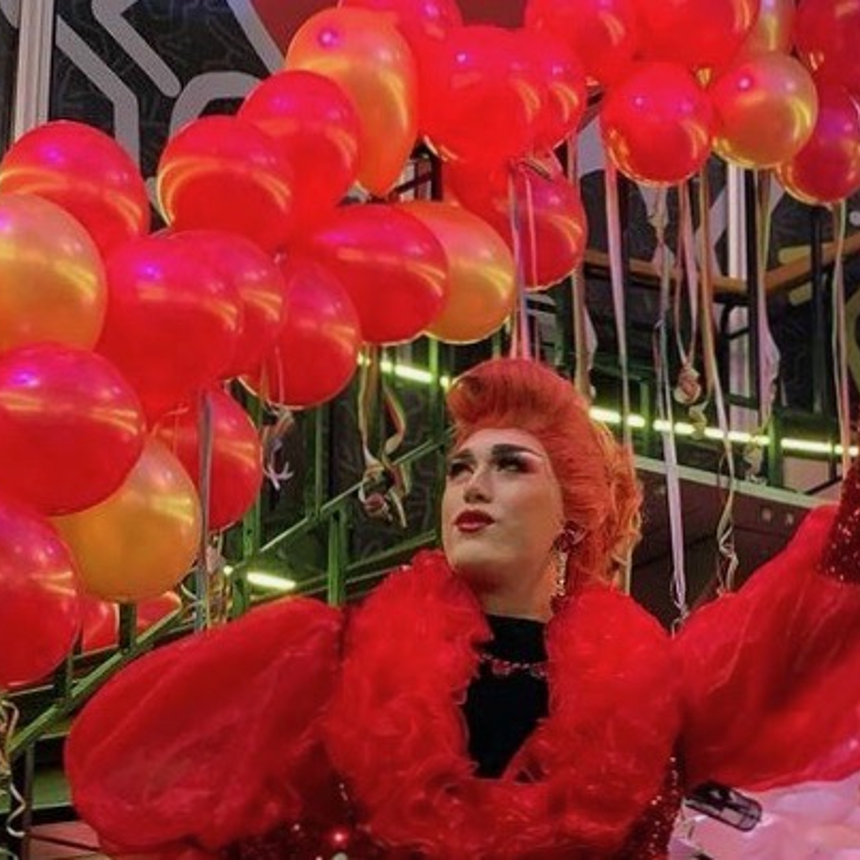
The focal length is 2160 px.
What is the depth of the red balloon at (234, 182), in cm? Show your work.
Edges: (158, 182), (293, 182)
True size ~ 19.2 cm
Size in pixels = 293 - 158 = 135 px
Distance from the camera = focal length * true size / size in pixels = 2160 * 19.2 / 135 = 307.2 cm
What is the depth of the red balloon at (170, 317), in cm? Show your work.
Edges: (158, 235), (158, 421)
True size ~ 24.8 cm
Size in pixels = 421 - 235 = 186 px
Distance from the camera = focal length * true size / size in pixels = 2160 * 24.8 / 186 = 288.0 cm
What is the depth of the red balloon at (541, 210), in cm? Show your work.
Edges: (446, 162), (556, 284)
True size ~ 26.8 cm
Size in pixels = sqrt((556 - 446)**2 + (284 - 162)**2) = 164 px
Distance from the camera = focal length * true size / size in pixels = 2160 * 26.8 / 164 = 353.0 cm
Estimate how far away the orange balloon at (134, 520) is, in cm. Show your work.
Edges: (77, 578), (194, 484)
True size ~ 20.0 cm
Size in pixels = sqrt((194 - 77)**2 + (578 - 484)**2) = 150 px
Distance from the camera = focal length * true size / size in pixels = 2160 * 20.0 / 150 = 288.0 cm
